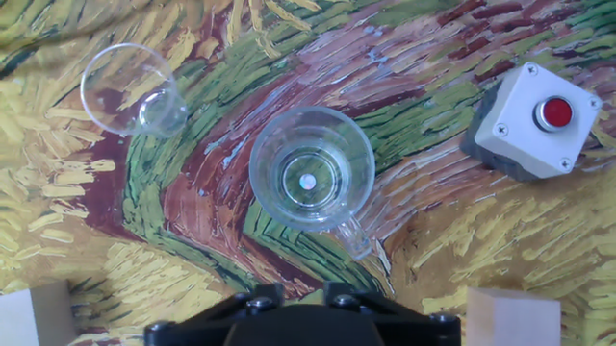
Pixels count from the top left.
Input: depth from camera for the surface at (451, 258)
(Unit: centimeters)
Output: The surface at (451, 258) sits about 43.5cm away.
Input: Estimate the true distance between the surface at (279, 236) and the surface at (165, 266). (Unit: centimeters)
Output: About 11.5cm, straight-line.
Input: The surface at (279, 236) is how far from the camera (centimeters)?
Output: Estimated at 43.2cm.
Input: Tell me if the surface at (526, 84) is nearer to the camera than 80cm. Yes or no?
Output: yes
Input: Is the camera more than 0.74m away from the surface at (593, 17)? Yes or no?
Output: no
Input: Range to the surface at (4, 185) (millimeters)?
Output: It's about 431mm away.
